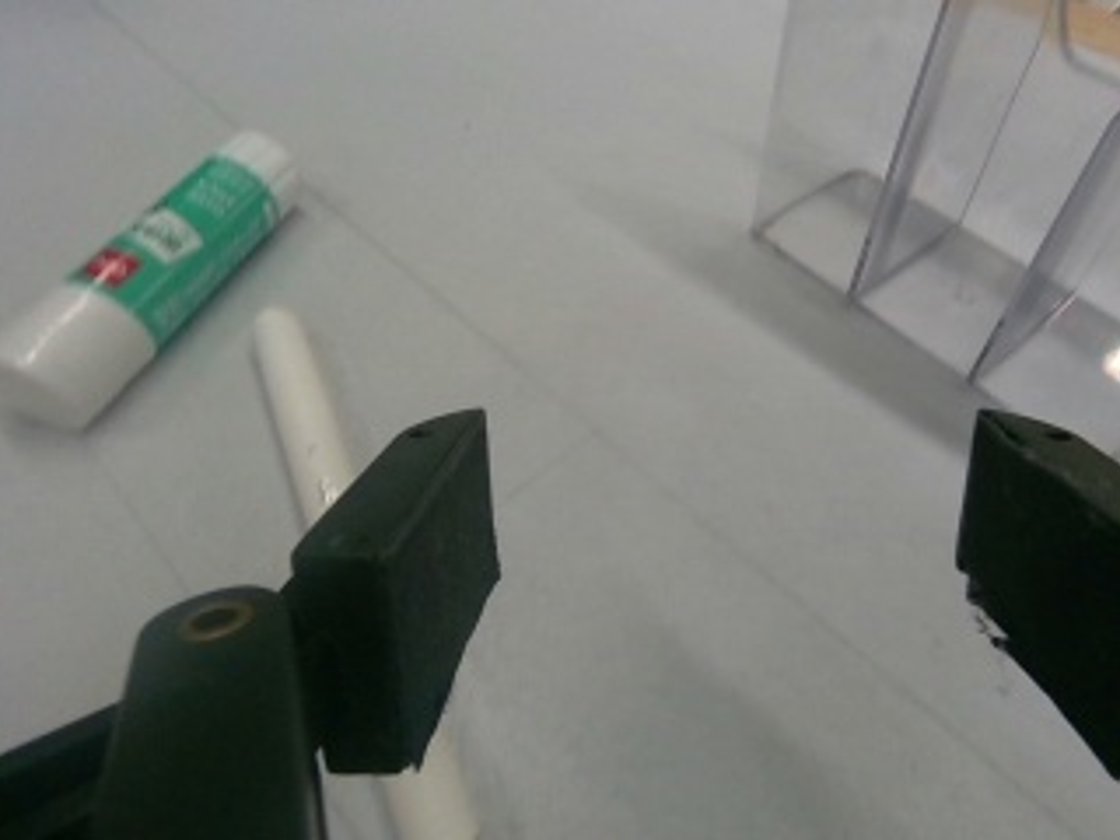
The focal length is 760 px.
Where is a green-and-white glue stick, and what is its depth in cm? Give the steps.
Position in the image: (145, 267)
Edges: (10, 412), (277, 145)
Size in pixels = √((277 − 10)² + (412 − 145)²) = 378 px
Actual size ≈ 9.9 cm
Depth = focal length × actual size ÷ size in pixels = 760 × 9.9 ÷ 378 = 19.9 cm
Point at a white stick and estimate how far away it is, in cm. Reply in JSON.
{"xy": [316, 428], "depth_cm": 17.4}
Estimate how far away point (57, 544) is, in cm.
16.6
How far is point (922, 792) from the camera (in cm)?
14.4
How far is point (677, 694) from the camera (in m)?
0.153
